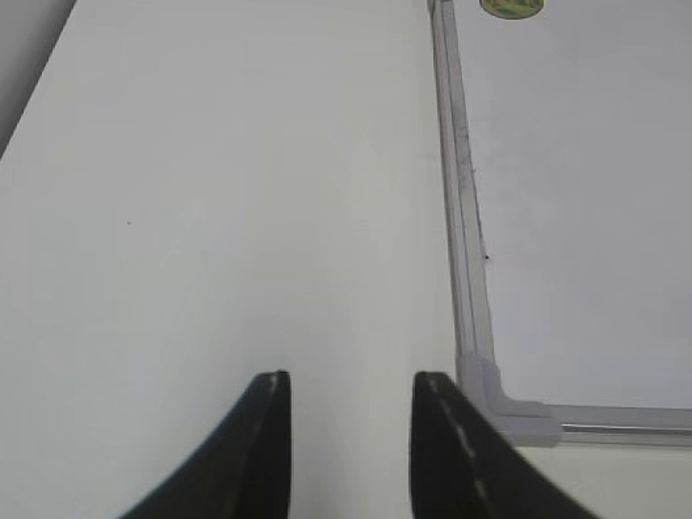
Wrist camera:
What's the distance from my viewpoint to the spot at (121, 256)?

Its depth is about 43.0 centimeters.

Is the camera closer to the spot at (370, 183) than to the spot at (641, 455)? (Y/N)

N.

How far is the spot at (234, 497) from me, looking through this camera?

Estimated at 7.8 centimeters.

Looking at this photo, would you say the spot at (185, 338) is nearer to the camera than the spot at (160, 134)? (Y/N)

Y.

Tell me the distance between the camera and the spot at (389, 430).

Depth: 35.8 centimeters.

